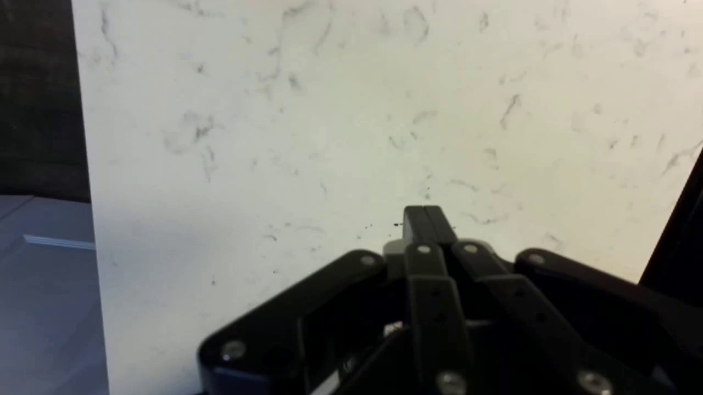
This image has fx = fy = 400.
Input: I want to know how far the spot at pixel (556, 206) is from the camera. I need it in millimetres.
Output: 346 mm
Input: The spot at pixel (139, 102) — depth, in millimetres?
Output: 271 mm
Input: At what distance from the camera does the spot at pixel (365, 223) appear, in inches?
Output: 12.9 in
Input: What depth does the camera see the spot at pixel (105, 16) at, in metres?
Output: 0.249 m
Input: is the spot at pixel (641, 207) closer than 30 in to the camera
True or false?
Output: true
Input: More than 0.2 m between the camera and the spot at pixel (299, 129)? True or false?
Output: true
